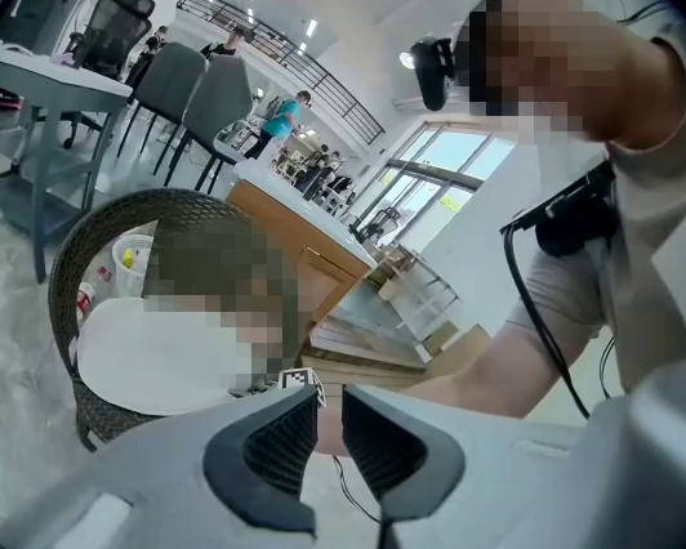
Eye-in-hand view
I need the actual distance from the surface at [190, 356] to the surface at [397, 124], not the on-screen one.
741 centimetres
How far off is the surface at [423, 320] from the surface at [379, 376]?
123 centimetres
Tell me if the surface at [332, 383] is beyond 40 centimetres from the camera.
Yep
